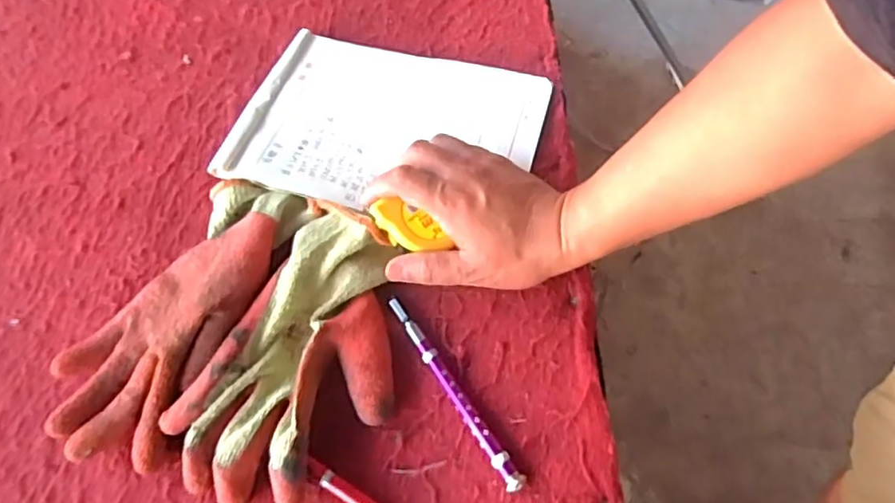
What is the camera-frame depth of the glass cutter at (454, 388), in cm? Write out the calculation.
Opposite edges: (392, 295), (519, 490)
Physical size across the view ≈ 16.9 cm
Apparent size = √((519 − 392)² + (490 − 295)²) = 233 px
Focal length ≈ 620 px
Distance = focal length × physical size ÷ apparent size = 620 × 16.9 ÷ 233 = 45.0 cm
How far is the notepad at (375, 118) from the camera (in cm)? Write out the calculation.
Opposite edges: (246, 104), (534, 159)
Physical size across the view ≈ 26.5 cm
Apparent size = √((534 − 246)² + (159 − 104)²) = 293 px
Distance = focal length × physical size ÷ apparent size = 620 × 26.5 ÷ 293 = 56.1 cm
